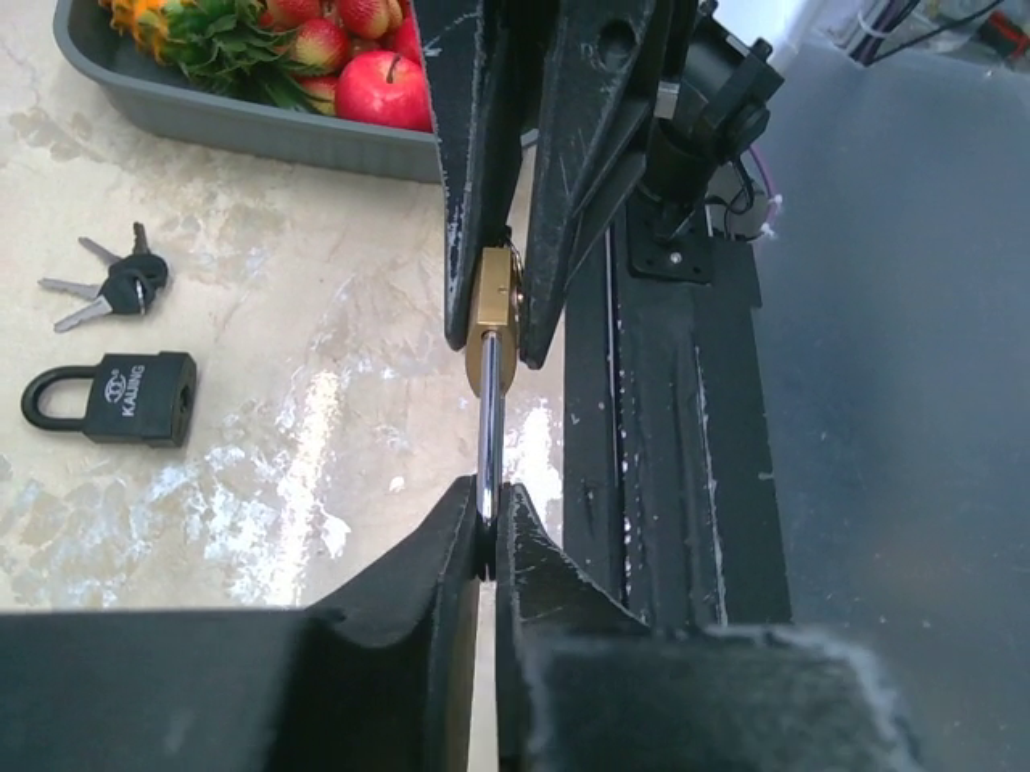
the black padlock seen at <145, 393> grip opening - 5 centimetres
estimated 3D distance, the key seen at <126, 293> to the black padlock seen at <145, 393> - 8 centimetres
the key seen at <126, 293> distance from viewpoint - 39 centimetres
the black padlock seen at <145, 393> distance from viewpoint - 36 centimetres
